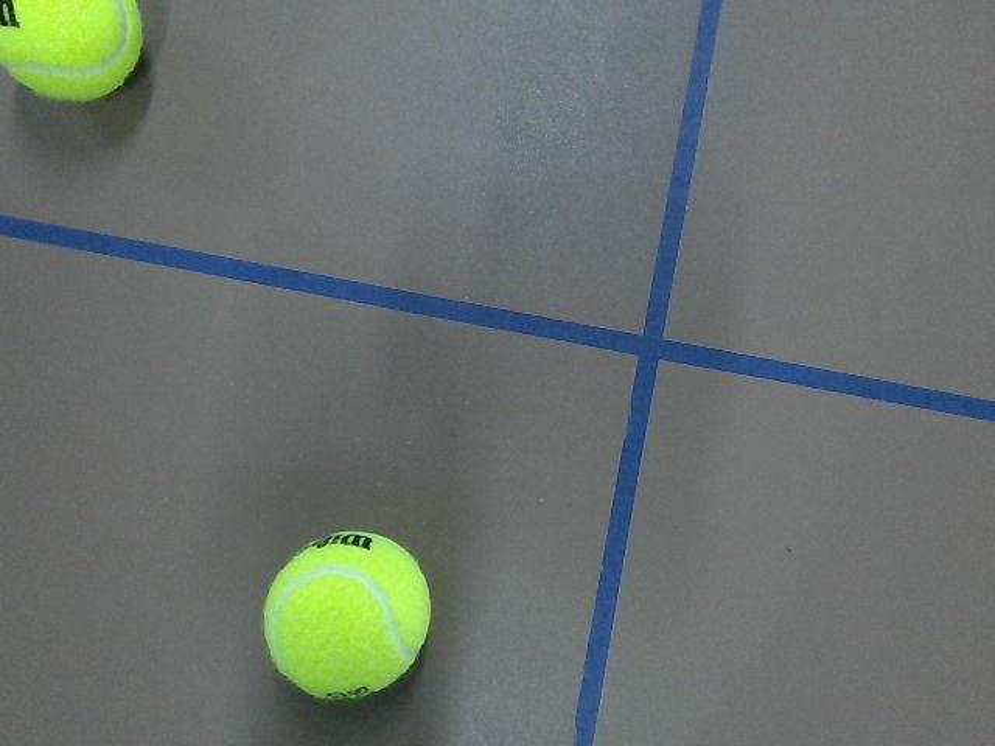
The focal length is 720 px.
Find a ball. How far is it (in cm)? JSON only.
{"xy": [347, 613], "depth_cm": 28.2}
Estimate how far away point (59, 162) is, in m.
0.362
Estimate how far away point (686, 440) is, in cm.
35.1
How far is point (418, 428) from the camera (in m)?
0.351
